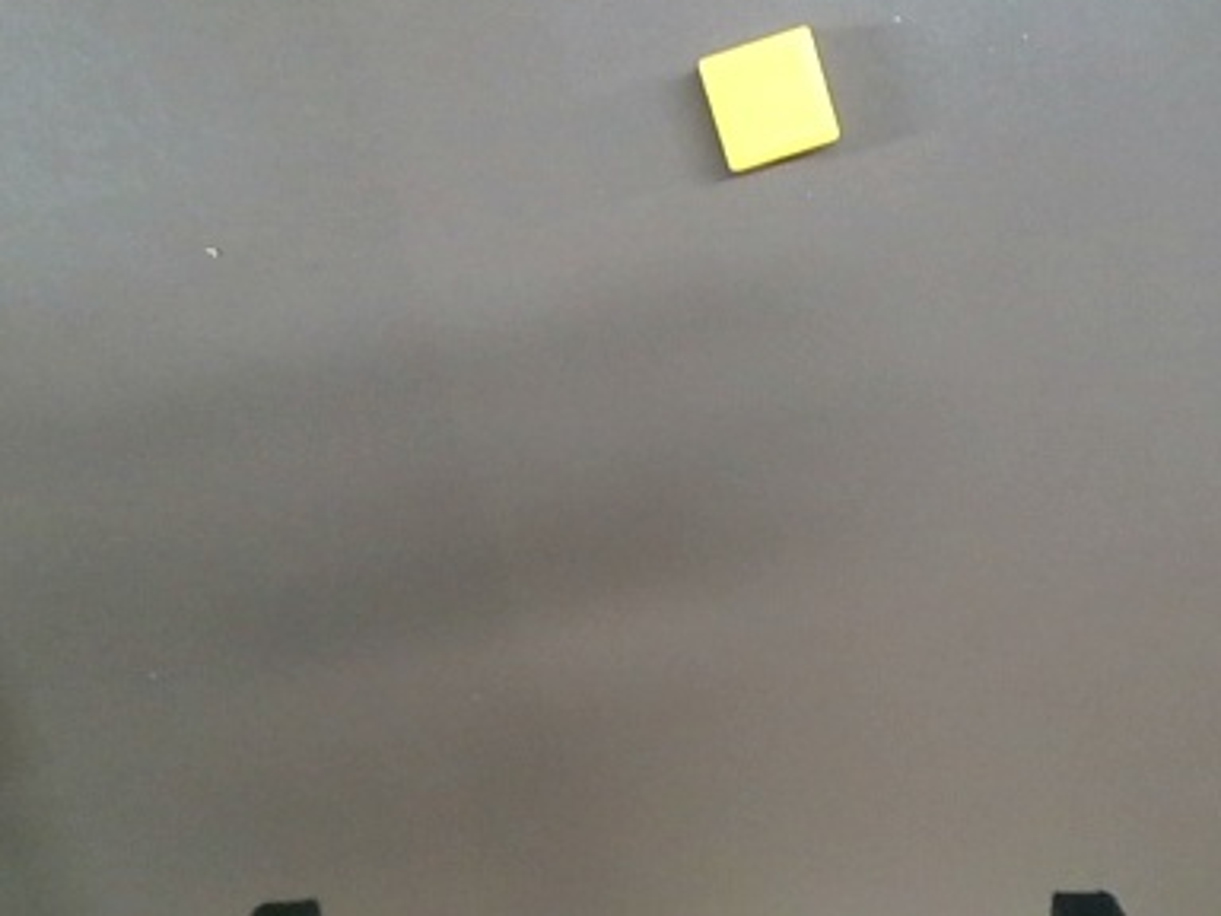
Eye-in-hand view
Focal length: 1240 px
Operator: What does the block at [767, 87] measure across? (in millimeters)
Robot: 50 mm
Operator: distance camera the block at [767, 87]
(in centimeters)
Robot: 52.7 cm
